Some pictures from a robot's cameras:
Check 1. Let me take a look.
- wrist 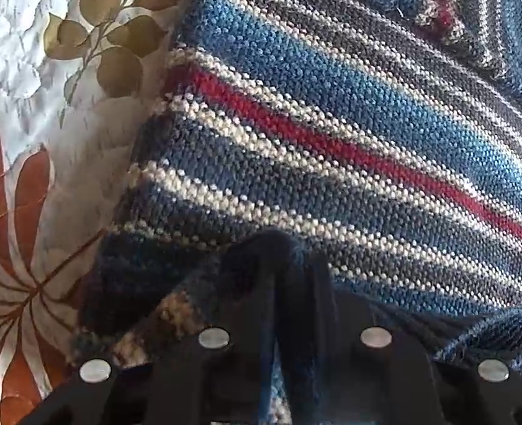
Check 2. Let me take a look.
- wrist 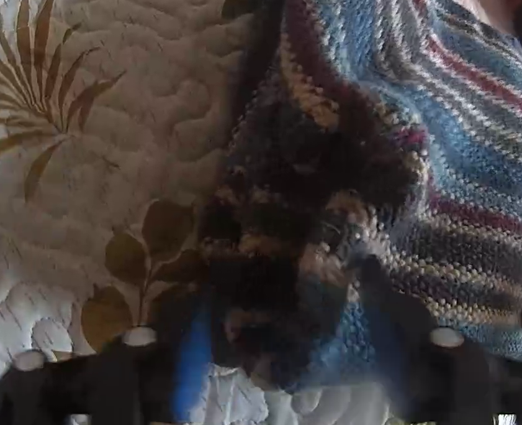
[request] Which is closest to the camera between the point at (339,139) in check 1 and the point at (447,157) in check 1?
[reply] point at (339,139) in check 1
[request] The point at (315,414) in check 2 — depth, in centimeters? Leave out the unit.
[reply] 16.8
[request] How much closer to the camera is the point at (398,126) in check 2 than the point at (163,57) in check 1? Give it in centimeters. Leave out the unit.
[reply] 2.8
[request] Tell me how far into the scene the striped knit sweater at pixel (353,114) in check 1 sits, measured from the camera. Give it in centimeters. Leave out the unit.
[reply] 16.8
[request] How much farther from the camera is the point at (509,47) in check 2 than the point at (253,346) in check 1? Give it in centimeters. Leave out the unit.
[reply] 15.5
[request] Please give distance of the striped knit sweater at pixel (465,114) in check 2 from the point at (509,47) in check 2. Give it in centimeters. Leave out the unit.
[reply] 12.9
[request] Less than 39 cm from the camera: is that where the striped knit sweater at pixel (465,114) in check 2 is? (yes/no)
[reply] yes
